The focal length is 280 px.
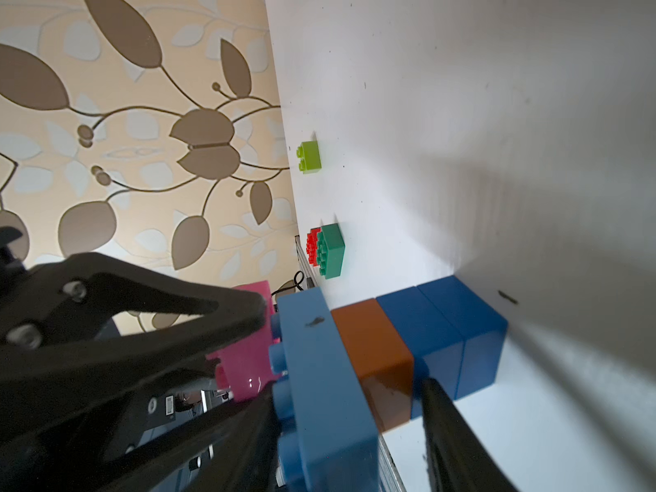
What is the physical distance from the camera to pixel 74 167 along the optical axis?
0.696 meters

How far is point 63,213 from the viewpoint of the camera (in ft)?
2.376

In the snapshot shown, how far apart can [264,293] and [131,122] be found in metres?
0.771

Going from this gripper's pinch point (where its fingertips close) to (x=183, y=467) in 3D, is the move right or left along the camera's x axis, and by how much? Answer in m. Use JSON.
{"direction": "left", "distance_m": 0.063}

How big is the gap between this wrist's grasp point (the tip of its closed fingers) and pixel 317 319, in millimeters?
28

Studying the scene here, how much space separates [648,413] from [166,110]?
2.818ft

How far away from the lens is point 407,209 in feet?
0.454

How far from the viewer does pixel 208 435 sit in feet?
0.370

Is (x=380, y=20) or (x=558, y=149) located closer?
(x=558, y=149)

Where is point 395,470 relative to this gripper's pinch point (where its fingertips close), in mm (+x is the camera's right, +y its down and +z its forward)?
(53, 135, 146)

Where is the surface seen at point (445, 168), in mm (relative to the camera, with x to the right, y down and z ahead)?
(46, -28, 103)

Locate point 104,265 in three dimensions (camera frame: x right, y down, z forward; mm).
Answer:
(-94, 8, 123)

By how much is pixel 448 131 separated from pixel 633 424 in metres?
0.091

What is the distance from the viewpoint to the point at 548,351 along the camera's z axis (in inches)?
3.03

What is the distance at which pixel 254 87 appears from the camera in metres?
0.723

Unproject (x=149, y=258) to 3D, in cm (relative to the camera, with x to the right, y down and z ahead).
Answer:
(-49.9, 3.1, 81.1)

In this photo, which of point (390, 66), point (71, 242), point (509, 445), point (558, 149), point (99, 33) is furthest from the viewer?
point (71, 242)

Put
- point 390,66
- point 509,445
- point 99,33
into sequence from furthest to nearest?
point 99,33, point 390,66, point 509,445

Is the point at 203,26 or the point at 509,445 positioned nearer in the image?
the point at 509,445

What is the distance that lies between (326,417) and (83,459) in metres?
0.103

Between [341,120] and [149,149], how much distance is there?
2.268 ft

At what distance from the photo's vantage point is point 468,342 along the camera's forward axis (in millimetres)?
85

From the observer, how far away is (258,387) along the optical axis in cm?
11.7

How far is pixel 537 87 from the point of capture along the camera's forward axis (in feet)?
0.213

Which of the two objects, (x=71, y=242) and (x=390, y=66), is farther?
(x=71, y=242)

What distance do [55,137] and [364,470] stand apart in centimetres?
91.3

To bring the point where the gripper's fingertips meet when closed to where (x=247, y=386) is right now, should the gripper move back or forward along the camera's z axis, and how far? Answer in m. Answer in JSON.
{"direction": "forward", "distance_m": 0.022}
